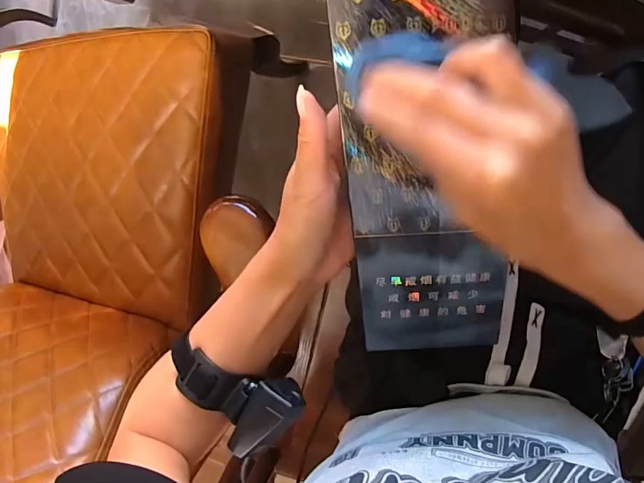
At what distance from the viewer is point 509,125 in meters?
0.179

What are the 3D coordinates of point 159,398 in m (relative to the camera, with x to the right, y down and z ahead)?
(-0.124, 0.118, 0.312)

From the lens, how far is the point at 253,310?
0.984 feet

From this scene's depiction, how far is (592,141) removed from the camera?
442mm

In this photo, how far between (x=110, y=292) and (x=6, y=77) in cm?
41.7

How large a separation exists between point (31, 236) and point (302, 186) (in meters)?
0.637

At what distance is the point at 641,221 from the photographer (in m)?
0.434

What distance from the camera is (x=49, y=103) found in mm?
585

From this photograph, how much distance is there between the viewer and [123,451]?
265mm

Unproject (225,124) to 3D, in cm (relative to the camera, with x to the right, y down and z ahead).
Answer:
(-13.0, -15.7, 58.4)

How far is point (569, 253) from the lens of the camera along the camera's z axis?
8.10 inches

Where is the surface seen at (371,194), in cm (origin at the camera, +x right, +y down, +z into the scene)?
(4.3, -4.1, 39.2)

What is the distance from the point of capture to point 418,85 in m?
0.196

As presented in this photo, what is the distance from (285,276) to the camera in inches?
11.50
